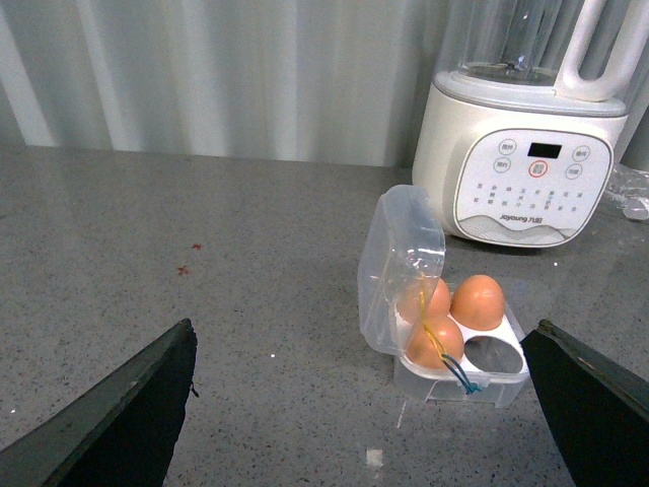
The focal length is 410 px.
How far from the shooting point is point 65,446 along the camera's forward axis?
0.060 meters

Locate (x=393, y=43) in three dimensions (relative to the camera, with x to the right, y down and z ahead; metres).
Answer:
(0.105, -0.311, 0.607)

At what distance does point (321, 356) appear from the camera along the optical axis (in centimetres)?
32.5

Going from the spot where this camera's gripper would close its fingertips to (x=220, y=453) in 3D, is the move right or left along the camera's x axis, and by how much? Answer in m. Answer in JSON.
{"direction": "left", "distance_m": 0.074}

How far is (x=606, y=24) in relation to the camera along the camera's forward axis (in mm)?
414

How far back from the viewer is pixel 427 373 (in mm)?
274

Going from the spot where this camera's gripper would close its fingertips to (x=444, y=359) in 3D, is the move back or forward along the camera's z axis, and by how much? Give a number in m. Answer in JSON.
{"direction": "forward", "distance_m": 0.169}

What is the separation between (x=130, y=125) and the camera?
0.687 metres

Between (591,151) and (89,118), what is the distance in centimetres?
73.5

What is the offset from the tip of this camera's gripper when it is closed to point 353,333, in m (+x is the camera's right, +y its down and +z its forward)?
(0.016, 0.051, 0.247)

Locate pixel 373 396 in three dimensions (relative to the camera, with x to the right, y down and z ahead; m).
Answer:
(0.036, 0.107, 0.294)

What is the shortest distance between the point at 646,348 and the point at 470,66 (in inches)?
13.67

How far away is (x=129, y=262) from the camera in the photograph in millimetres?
428

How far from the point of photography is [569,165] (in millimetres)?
407

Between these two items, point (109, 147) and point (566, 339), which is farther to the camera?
point (109, 147)

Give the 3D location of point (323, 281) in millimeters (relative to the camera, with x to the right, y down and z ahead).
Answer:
(0, 32, 412)

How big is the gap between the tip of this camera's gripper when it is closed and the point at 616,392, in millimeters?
53

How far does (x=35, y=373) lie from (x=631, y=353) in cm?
48.6

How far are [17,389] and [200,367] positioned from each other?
0.126 metres

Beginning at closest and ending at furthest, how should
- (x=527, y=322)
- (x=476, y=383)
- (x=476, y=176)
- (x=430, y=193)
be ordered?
1. (x=476, y=383)
2. (x=527, y=322)
3. (x=476, y=176)
4. (x=430, y=193)

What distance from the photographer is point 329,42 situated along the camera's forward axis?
61.1cm

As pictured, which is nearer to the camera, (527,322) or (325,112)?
(527,322)

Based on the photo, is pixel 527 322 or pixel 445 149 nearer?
pixel 527 322

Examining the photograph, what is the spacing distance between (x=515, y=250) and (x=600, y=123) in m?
0.162

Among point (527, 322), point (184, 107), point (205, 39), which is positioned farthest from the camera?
point (184, 107)

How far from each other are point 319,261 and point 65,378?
0.829ft

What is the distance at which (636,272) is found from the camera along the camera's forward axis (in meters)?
0.465
